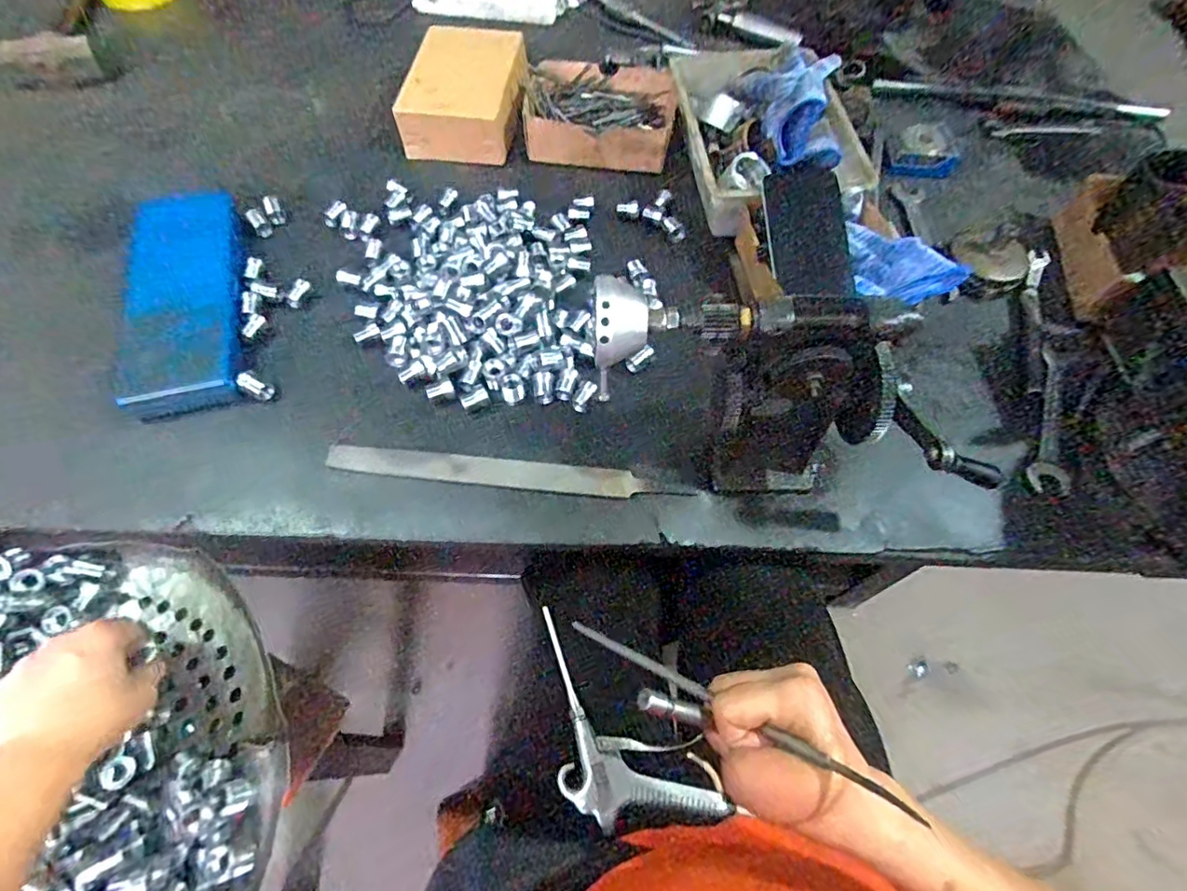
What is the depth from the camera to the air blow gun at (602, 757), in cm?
43.5
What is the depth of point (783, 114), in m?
0.58
